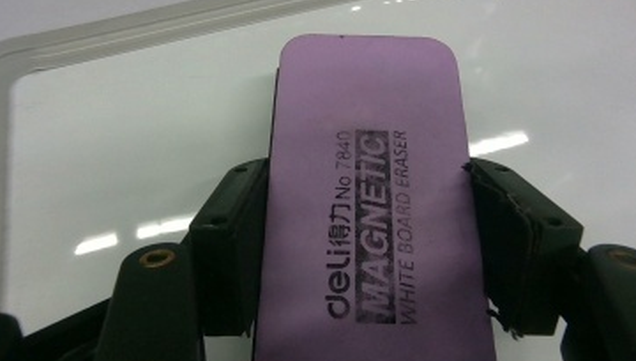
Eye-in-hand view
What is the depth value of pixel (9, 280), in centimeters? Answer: 11.4 centimeters
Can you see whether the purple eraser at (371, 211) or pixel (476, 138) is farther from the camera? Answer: Pixel (476, 138)
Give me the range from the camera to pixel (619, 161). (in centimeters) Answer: 12.4 centimeters
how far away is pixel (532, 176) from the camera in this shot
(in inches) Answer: 4.8 inches
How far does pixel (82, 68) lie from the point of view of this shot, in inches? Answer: 5.7 inches
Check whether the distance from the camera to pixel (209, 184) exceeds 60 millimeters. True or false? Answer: True
